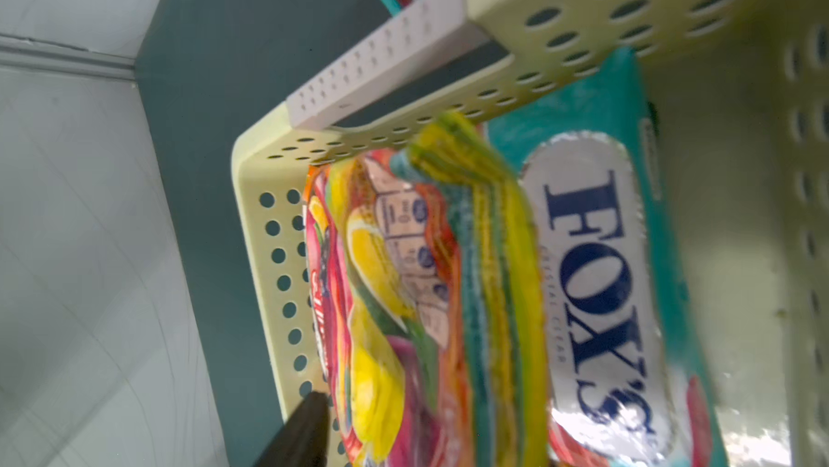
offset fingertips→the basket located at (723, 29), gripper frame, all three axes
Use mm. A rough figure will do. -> Measured from the fingertips in the gripper frame, the basket lies 96 millimetres to the right, 98 millimetres up and 45 millimetres forward.
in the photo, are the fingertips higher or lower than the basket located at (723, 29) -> In the photo, the fingertips appear lower than the basket located at (723, 29).
